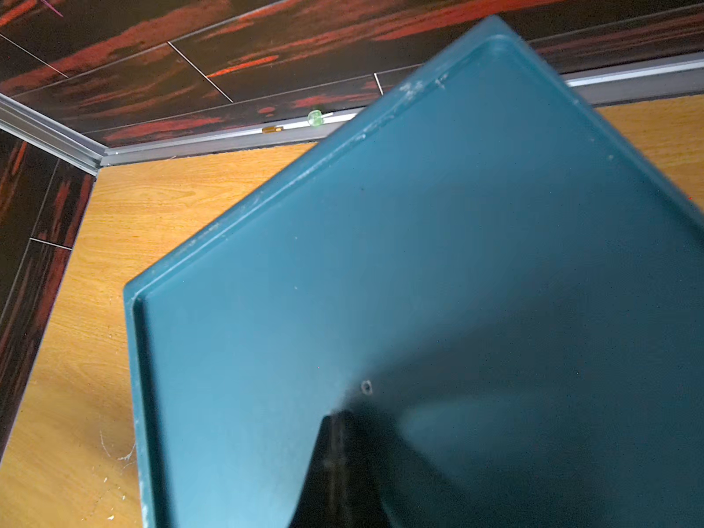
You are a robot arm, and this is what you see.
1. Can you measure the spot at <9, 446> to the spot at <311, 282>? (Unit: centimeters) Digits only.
77.1
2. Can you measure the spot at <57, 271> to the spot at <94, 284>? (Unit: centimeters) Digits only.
20.3
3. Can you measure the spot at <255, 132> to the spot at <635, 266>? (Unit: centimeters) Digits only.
48.9
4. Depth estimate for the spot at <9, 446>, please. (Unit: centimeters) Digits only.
48.0
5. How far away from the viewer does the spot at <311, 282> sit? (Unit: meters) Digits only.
0.113
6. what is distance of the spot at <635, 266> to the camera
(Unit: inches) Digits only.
3.4
